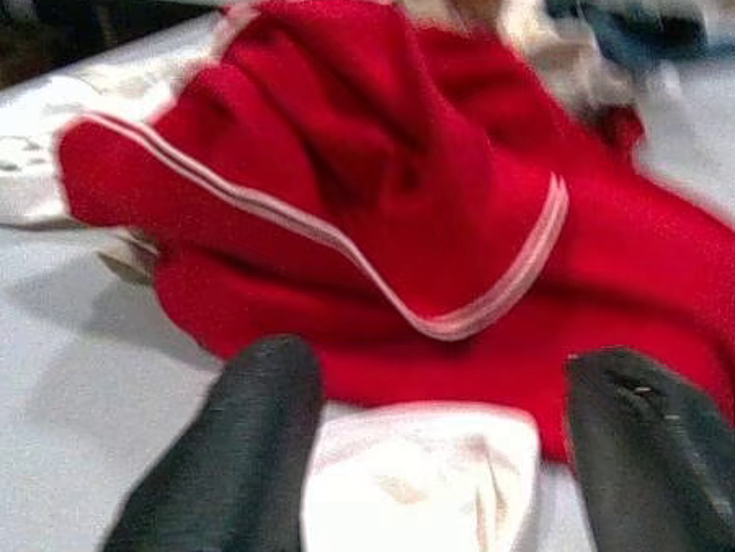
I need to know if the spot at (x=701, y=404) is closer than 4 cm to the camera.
No
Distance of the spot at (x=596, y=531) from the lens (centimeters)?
The camera is 8.7 cm from the spot at (x=596, y=531).
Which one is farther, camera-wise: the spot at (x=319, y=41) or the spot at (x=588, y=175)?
The spot at (x=588, y=175) sits farther back.
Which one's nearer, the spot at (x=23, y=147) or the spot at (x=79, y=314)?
The spot at (x=79, y=314) is nearer the lens.
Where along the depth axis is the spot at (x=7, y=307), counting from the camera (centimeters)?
The depth is 39.1 cm.
